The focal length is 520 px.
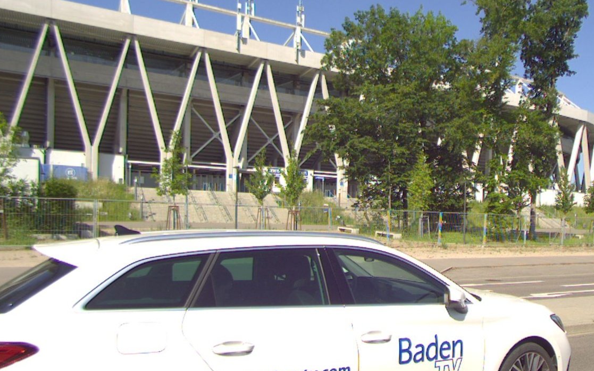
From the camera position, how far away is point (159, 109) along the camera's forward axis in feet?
255

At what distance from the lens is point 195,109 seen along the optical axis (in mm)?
75734

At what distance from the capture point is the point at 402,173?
40.2m

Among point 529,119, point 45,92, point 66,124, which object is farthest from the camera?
point 66,124

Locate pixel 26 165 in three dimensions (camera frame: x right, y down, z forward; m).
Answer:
(-13.32, -0.86, 28.34)

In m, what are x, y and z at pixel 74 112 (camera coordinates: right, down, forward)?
(-23.93, -7.48, 61.94)

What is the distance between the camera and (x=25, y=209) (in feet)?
88.7

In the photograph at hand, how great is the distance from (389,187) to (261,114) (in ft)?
132

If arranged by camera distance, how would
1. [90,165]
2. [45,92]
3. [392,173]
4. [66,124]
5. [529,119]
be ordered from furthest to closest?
1. [66,124]
2. [45,92]
3. [90,165]
4. [392,173]
5. [529,119]

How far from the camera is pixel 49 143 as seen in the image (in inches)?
2681

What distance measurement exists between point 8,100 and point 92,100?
9.44 metres

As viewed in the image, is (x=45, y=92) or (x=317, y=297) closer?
(x=317, y=297)

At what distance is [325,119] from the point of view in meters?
42.3

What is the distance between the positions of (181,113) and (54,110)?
15797 millimetres

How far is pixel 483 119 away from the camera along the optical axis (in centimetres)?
3592

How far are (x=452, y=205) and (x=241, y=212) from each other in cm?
2259

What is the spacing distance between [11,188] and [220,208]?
103ft

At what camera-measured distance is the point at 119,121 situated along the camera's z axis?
2816 inches

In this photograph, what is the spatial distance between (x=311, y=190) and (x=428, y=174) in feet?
91.5

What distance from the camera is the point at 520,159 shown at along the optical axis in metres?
36.1

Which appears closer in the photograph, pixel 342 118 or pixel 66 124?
pixel 342 118

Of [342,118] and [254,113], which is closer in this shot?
[342,118]

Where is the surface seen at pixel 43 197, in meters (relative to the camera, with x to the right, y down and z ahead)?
(-12.13, 0.67, 27.30)
